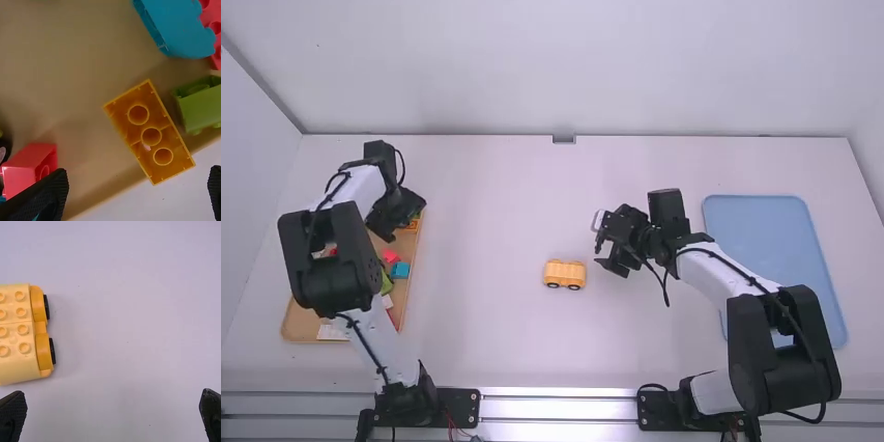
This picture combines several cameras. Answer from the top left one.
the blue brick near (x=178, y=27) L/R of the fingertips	right
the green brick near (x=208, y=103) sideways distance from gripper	4.0 cm right
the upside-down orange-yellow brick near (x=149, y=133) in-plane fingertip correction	0.8 cm right and 0.9 cm up
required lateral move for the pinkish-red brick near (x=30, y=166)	left
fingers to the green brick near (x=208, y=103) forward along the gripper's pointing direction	2.2 cm
